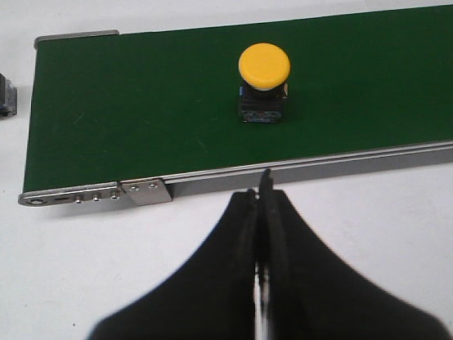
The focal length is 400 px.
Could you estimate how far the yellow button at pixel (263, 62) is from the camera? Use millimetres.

293 mm.

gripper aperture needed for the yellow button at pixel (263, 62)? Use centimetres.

3.7 cm.

